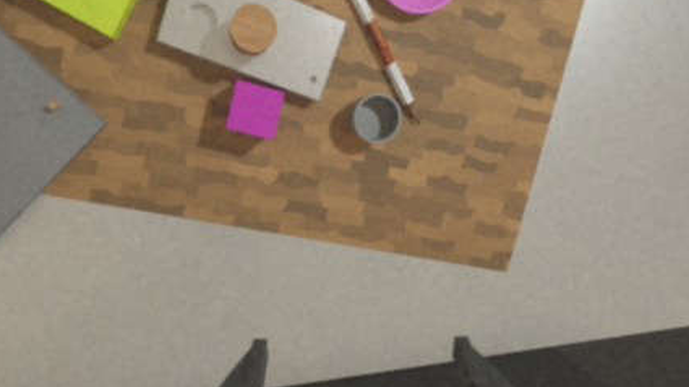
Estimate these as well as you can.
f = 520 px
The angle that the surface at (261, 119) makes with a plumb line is 90 degrees.
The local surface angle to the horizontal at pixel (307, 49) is 0 degrees.
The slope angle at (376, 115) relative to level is 0 degrees.
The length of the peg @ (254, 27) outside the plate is 3.4 cm.
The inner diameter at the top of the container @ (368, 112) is 3.6 cm.
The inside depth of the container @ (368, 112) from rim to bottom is 2.0 cm.
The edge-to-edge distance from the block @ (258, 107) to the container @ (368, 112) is 6.0 cm.
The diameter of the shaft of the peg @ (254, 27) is 3.3 cm.
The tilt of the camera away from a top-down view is 17 degrees.
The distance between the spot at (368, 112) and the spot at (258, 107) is 10.0 cm.
